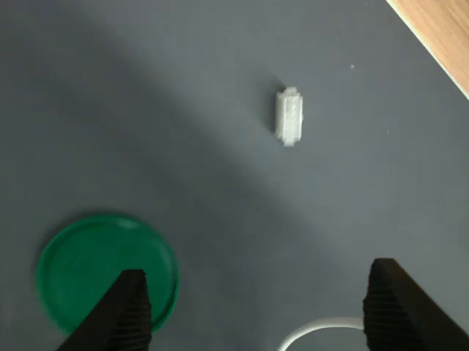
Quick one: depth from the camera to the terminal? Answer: Around 24.1 cm.
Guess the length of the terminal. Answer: Around 3.3 cm.
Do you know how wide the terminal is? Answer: Around 1.6 cm.
